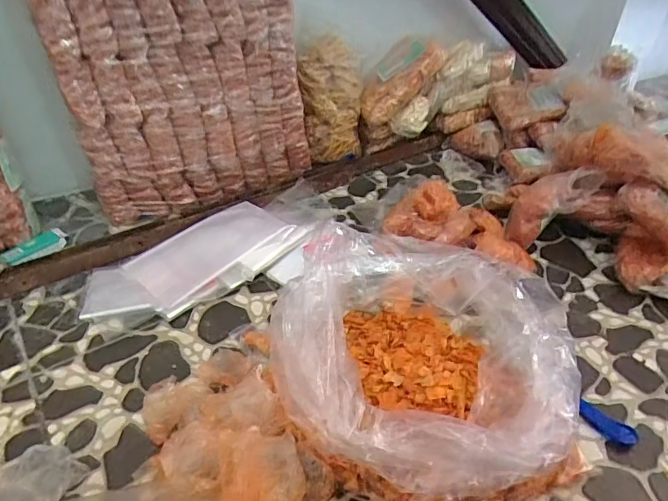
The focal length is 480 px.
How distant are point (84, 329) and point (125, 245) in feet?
0.58

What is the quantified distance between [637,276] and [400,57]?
0.60 meters

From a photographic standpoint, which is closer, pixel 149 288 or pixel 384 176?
pixel 149 288

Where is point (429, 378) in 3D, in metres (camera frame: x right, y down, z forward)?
(0.120, 0.161, 0.604)

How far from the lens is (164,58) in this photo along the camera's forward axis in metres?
0.83

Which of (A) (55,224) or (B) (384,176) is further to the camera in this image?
(B) (384,176)

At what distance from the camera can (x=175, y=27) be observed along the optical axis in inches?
31.66

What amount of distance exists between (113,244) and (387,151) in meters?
0.63

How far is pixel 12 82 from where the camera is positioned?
0.89 m

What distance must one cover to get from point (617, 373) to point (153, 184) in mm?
863

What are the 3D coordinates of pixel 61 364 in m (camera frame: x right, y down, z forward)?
(-0.404, 0.170, 0.705)

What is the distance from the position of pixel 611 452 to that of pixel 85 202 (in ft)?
3.34

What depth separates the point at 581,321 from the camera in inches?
31.46

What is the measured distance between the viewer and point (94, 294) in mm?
795

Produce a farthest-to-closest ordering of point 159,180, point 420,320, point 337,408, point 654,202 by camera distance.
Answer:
point 159,180, point 654,202, point 420,320, point 337,408

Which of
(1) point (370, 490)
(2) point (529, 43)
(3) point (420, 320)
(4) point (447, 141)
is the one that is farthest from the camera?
(4) point (447, 141)

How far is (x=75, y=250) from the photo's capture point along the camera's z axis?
851 millimetres

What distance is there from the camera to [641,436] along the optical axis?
642 mm

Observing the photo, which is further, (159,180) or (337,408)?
(159,180)

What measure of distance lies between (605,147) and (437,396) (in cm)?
55.6

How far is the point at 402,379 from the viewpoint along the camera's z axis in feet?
2.00

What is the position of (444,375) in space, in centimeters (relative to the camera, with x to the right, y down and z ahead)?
(14.0, 15.9, 61.0)

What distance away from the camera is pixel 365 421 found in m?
0.49
